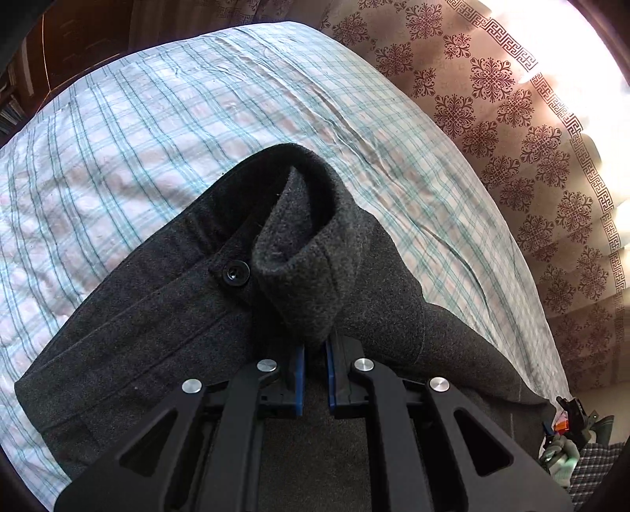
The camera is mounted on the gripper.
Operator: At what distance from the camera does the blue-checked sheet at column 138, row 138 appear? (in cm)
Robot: 15.5
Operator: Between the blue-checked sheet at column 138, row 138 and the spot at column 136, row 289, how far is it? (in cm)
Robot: 13.9
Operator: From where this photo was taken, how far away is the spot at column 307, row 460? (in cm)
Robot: 9.9
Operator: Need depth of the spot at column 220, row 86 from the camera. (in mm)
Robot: 208
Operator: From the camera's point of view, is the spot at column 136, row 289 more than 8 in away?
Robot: No.
